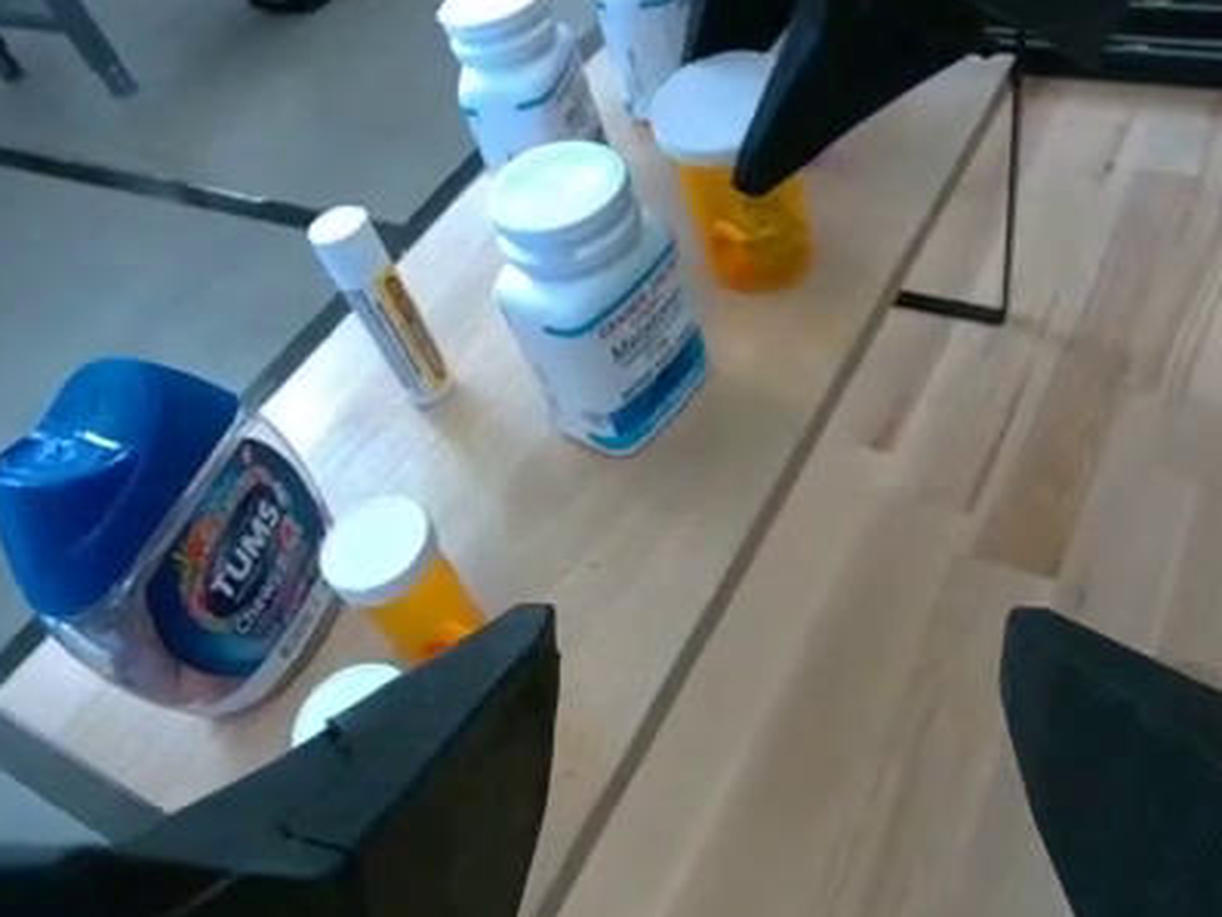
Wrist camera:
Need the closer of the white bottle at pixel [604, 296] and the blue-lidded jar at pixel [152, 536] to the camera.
blue-lidded jar
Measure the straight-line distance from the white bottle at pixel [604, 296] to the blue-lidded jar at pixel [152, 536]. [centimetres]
12.9
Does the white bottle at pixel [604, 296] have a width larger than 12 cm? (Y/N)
N
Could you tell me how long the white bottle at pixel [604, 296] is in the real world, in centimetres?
9.1
